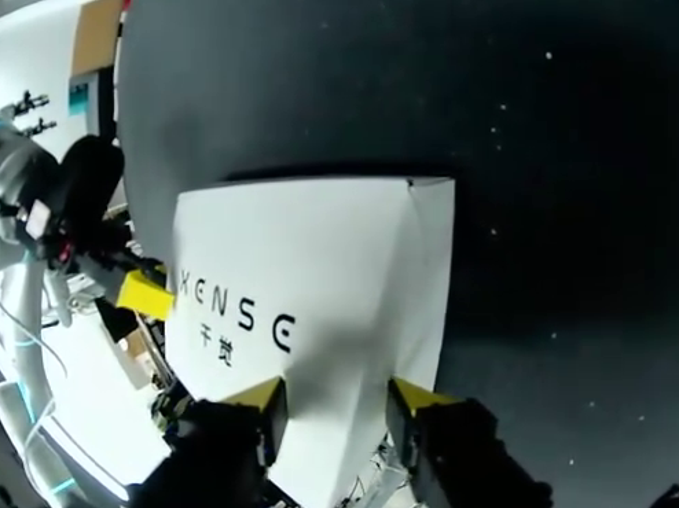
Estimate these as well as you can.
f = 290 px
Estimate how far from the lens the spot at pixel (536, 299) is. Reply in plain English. The camera's distance to the spot at pixel (536, 299) comes out to 10.7 centimetres.
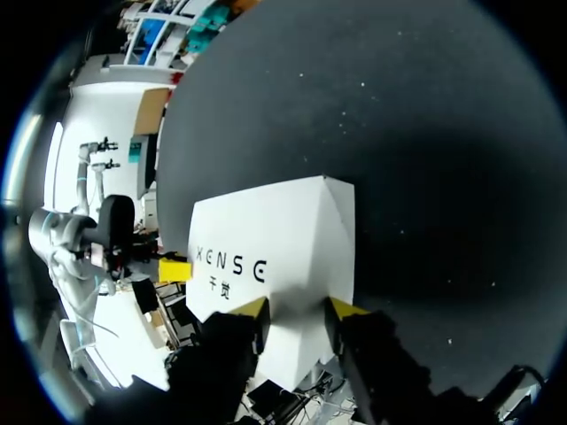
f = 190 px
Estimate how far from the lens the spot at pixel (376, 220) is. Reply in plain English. The camera's distance to the spot at pixel (376, 220) comes out to 12.7 centimetres.
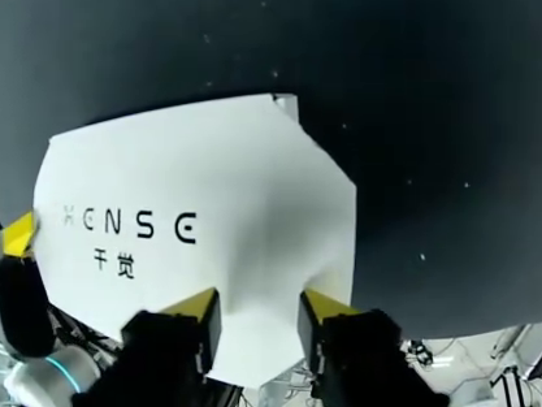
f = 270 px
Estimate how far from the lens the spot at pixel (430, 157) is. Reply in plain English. The camera's distance to the spot at pixel (430, 157) comes out to 14.1 centimetres.
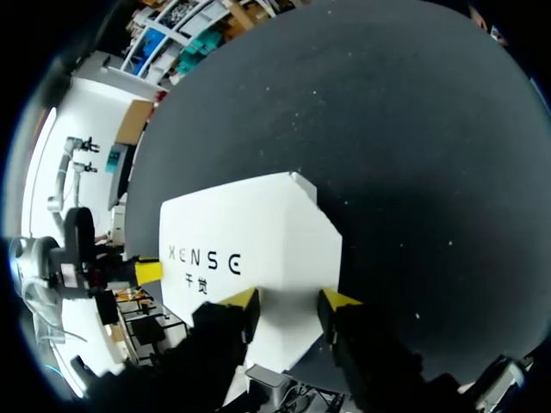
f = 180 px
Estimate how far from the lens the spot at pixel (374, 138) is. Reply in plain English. The camera's distance to the spot at pixel (374, 138) comes out to 12.4 centimetres.
